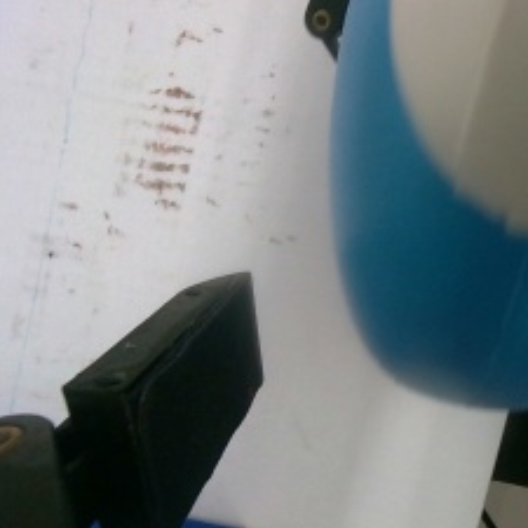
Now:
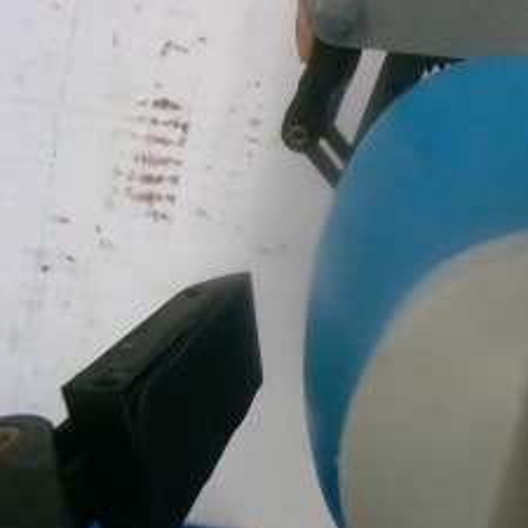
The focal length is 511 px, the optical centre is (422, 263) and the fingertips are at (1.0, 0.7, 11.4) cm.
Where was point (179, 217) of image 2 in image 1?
[188, 205]
